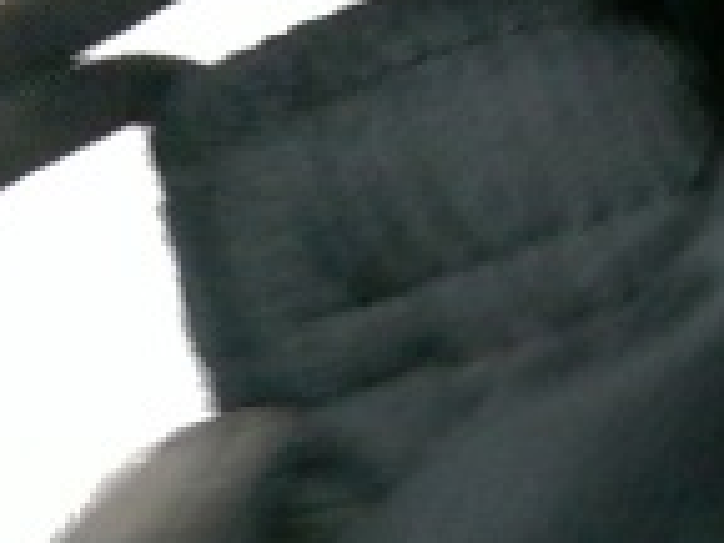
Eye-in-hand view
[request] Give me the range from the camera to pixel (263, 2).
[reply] 0.134 meters
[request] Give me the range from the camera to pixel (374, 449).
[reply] 0.083 meters
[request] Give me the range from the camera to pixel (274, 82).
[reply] 0.092 meters
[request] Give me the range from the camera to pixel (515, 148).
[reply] 0.086 meters
